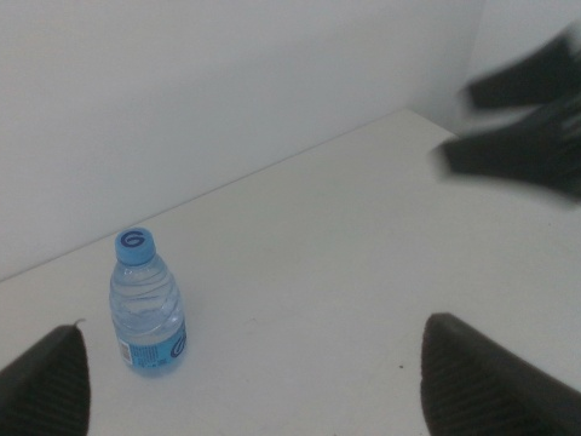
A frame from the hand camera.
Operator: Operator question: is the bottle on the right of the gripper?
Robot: no
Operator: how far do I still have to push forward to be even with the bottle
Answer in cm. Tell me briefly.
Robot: 30.7 cm from the fingertips.
